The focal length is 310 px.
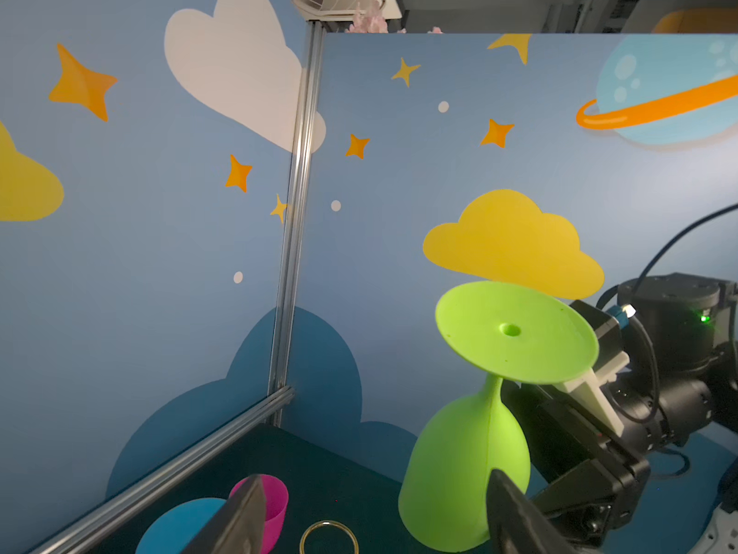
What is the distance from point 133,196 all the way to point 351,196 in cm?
42.5

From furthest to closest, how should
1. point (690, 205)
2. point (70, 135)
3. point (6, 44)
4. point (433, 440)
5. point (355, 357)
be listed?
point (355, 357)
point (690, 205)
point (70, 135)
point (6, 44)
point (433, 440)

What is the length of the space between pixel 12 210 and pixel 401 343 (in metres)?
0.646

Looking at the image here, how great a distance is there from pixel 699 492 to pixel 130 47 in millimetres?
1149

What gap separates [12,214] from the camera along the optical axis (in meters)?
0.346

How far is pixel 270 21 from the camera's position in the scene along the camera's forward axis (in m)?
0.633

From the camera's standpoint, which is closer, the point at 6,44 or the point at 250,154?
the point at 6,44

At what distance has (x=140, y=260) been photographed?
478 millimetres

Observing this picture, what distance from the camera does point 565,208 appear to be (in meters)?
0.611

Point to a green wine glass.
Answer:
(465, 471)

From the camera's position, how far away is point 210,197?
0.572 metres

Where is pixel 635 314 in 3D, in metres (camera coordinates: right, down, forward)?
(0.210, 0.028, 0.238)

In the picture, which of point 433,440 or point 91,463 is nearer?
point 433,440

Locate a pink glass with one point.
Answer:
(270, 503)

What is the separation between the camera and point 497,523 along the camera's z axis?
77 millimetres

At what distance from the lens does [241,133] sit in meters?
0.613

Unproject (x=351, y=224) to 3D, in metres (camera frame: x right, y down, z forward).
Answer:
(-0.041, -0.113, 0.766)

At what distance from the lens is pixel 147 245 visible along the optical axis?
19.02 inches

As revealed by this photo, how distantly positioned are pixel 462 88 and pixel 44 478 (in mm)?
903
